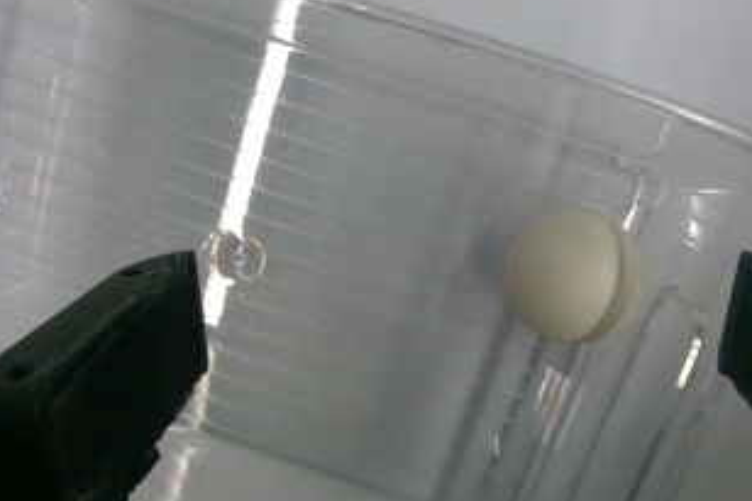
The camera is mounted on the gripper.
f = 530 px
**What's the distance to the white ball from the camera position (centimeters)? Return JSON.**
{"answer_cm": 14.5}

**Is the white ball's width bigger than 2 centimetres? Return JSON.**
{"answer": true}

